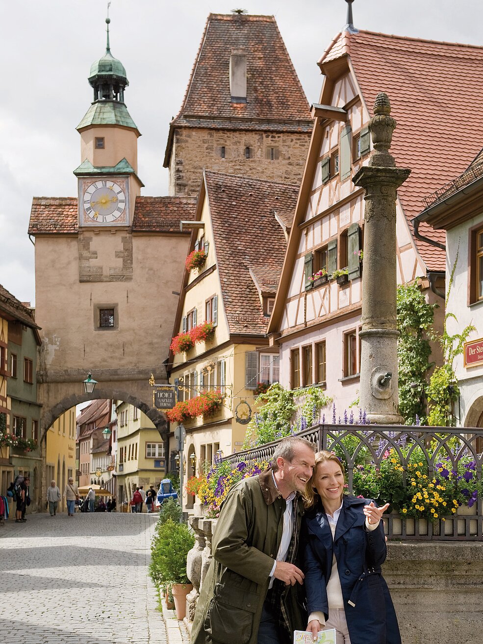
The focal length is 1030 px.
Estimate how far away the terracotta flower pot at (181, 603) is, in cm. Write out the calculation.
Edges: (182, 583), (182, 619)
Real span ≈ 40.0 cm
Apparent span = 619 - 583 = 36 px
Depth = focal length × real span / apparent span = 1030 × 40.0 / 36 = 1144.4 cm
